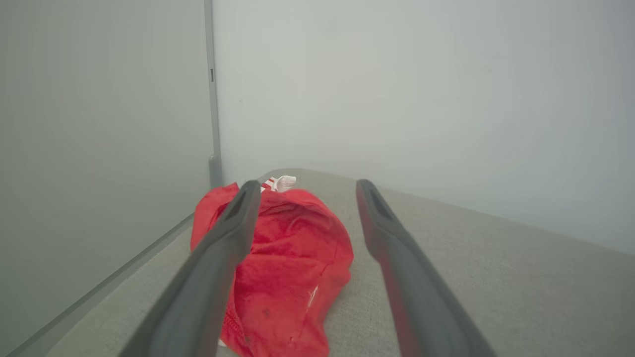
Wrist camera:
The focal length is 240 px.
Query: I want to know how far the garment seen at (293, 267) is from the camera.
Result: around 0.238 m
Query: Estimate depth: the spot at pixel (262, 125).
Result: around 0.752 m
Query: Need the farther of the spot at pixel (533, 323) and the spot at pixel (99, 109) from the camera.
Result: the spot at pixel (99, 109)
Query: Does the spot at pixel (92, 172) sit beyond the 1.2 m mark from the camera? Write 1 for yes and 0 for no.
Result: 0
Query: In this picture, how far from the camera is the spot at pixel (345, 123)?
Result: around 0.650 m
Query: From the camera, how far is the spot at pixel (472, 81)?
Result: around 0.510 m
